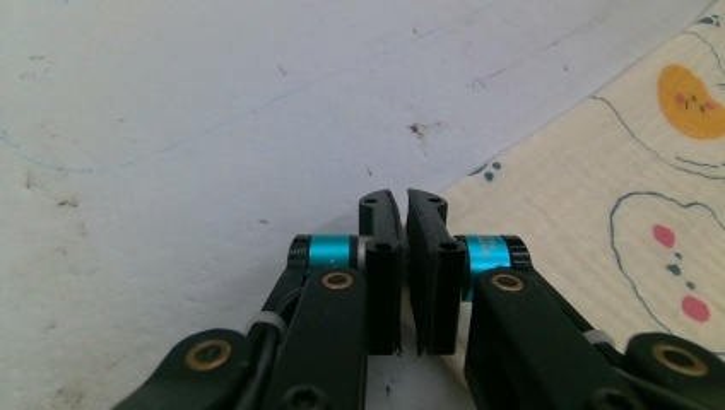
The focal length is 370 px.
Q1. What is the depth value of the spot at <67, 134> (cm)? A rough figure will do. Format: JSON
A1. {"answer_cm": 12}

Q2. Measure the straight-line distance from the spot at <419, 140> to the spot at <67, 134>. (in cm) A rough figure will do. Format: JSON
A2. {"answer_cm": 12}

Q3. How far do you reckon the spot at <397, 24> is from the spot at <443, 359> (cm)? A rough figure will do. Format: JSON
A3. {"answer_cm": 15}

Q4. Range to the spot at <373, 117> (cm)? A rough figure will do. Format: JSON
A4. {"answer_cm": 14}

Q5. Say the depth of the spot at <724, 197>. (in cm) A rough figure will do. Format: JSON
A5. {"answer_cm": 15}

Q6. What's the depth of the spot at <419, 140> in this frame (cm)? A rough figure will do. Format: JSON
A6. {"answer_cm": 14}

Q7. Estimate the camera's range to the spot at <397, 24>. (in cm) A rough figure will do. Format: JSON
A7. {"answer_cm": 17}

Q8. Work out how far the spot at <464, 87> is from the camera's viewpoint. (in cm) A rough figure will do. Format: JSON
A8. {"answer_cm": 16}

